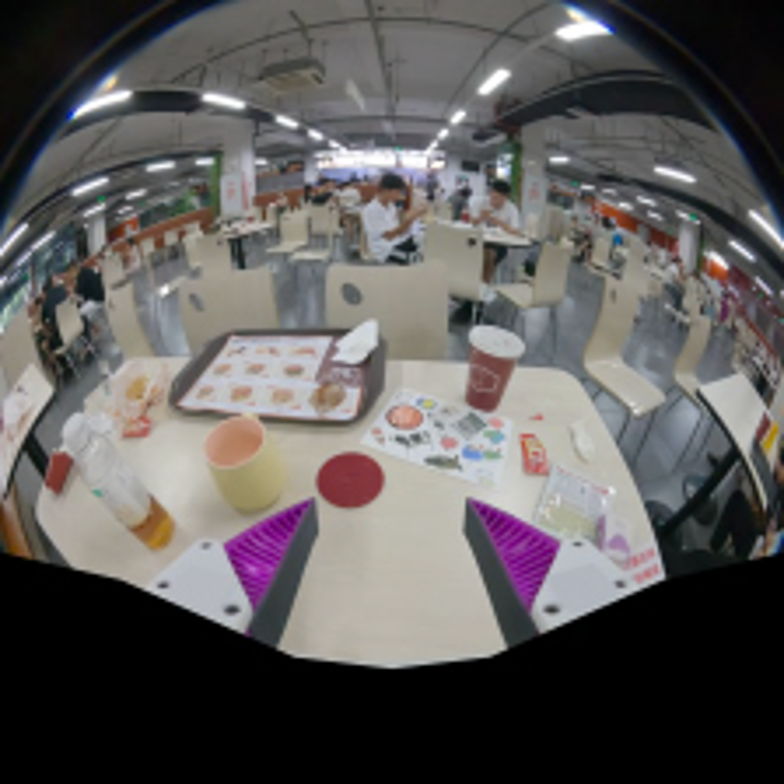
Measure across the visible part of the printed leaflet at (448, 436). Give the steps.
True size ≈ 20.6 cm
Edge pixels: (380, 414), (503, 455)
Size in the image = √((503 − 380)² + (455 − 414)²) = 130 px
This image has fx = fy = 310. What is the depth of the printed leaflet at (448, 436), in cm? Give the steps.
Distance = focal length × true size / size in the image = 310 × 20.6 / 130 = 49.1 cm
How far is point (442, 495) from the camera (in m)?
0.38
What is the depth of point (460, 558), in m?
0.31
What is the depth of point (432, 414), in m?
0.50
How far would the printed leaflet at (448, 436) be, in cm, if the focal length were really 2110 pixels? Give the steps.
Distance = focal length × true size / size in the image = 2110 × 20.6 / 130 = 334.4 cm
